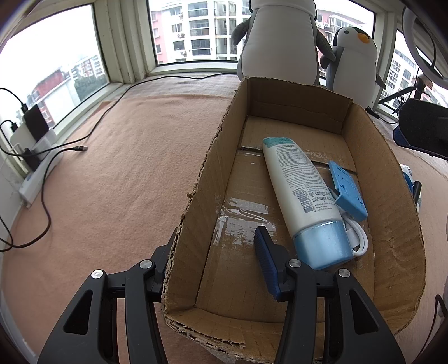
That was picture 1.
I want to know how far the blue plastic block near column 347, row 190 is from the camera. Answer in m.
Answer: Approximately 0.118 meters.
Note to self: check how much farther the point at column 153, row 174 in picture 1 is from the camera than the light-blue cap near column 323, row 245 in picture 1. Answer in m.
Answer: Approximately 0.086 meters.
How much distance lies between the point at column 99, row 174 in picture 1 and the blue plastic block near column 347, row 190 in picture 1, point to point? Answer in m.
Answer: I'd say 0.273 meters.
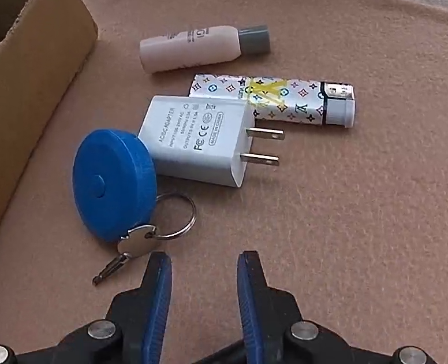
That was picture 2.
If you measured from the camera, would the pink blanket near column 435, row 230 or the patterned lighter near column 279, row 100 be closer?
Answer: The pink blanket is closer to the camera.
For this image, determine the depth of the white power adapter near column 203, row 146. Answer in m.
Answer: Roughly 0.146 meters from the viewpoint.
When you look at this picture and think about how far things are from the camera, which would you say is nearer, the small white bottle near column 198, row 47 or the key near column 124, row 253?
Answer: Should be the key.
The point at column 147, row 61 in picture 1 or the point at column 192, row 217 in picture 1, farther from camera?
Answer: The point at column 147, row 61 in picture 1 is farther.
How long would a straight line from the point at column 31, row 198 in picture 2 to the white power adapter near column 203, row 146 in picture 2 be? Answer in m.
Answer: About 0.109 meters, straight-line.
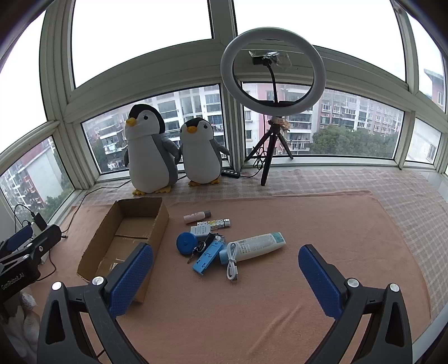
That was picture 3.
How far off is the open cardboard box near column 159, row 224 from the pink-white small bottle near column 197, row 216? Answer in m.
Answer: The distance is about 0.099 meters.
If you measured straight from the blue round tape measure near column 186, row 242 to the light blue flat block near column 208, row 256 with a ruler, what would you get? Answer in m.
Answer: About 0.064 meters, straight-line.
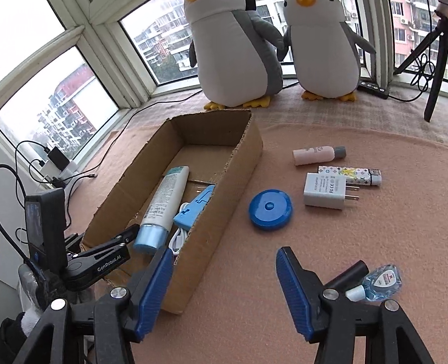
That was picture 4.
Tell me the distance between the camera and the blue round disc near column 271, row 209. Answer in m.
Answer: Maybe 0.235 meters.
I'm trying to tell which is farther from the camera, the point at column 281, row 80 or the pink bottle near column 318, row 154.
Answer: Farther: the point at column 281, row 80
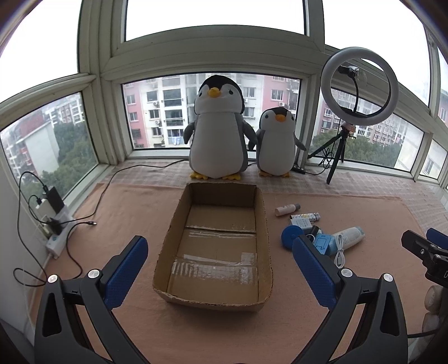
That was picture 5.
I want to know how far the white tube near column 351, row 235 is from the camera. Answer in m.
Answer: I'd say 0.299 meters.
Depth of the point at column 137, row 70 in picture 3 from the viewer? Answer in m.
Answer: That's 0.380 meters.
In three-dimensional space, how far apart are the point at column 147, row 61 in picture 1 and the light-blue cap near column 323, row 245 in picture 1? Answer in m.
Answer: roughly 0.587 meters
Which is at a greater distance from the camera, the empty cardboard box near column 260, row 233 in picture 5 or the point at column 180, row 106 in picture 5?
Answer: The point at column 180, row 106 in picture 5 is further away.
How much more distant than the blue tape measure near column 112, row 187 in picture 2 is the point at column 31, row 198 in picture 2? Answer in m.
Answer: The point at column 31, row 198 in picture 2 is farther by 0.037 meters.
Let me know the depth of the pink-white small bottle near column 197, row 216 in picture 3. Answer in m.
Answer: Roughly 0.435 meters.
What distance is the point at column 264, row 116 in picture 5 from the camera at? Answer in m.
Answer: The camera is 0.459 meters from the point at column 264, row 116 in picture 5.
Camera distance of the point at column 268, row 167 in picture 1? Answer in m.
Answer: That's 0.153 meters.
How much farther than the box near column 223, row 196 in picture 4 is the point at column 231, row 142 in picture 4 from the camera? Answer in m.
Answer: 0.110 meters more distance.
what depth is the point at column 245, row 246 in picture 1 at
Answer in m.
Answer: 0.124 meters.
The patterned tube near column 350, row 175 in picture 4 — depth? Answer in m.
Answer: About 0.226 meters.
